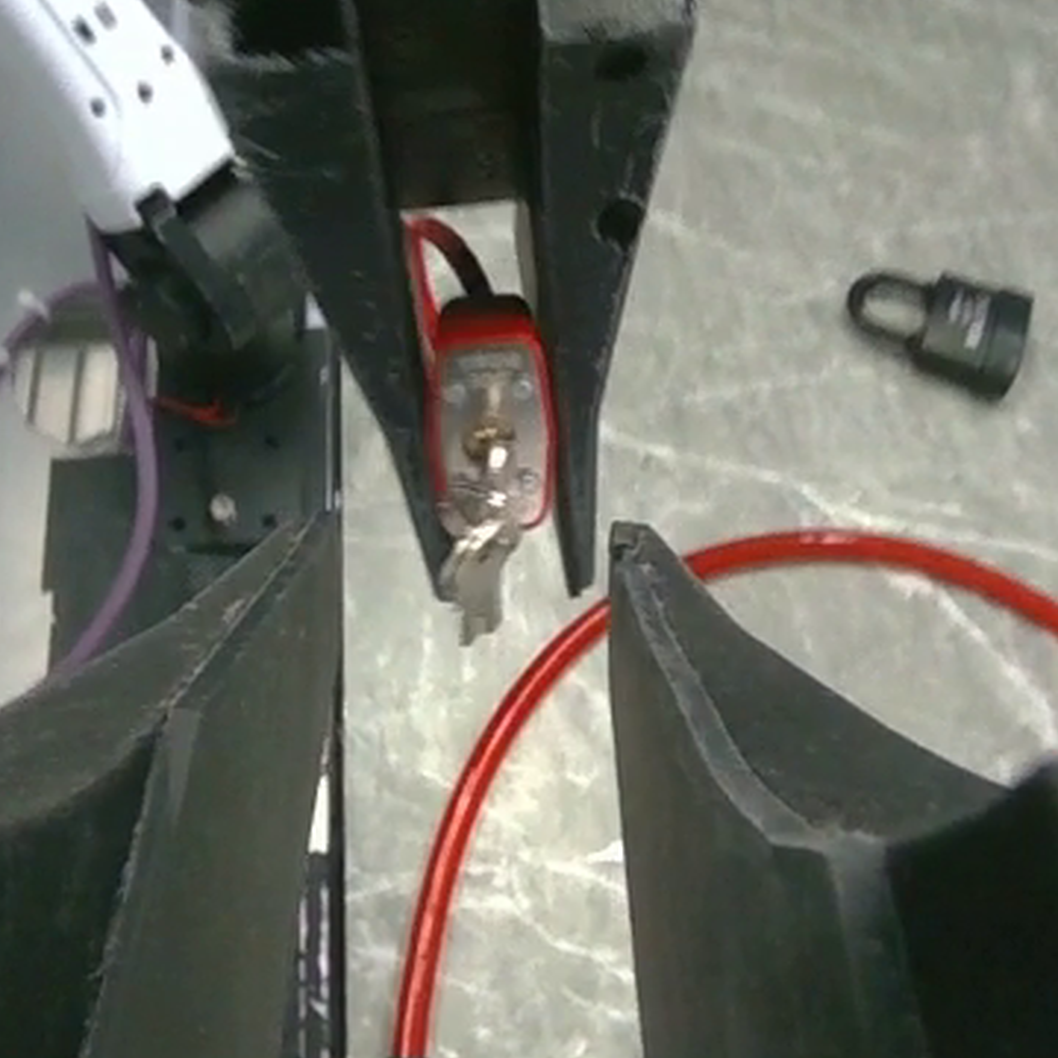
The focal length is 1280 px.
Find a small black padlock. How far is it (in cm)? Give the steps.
Location: (965, 339)
Edge pixels: (848, 306), (1024, 350)
Apparent size = sqrt((1024 - 848)^2 + (350 - 306)^2) = 181 px
Real size ≈ 8.8 cm
Depth = focal length * real size / apparent size = 1280 * 8.8 / 181 = 62.2 cm
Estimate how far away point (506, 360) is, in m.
0.20
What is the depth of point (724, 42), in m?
0.75
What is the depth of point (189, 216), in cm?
48.8
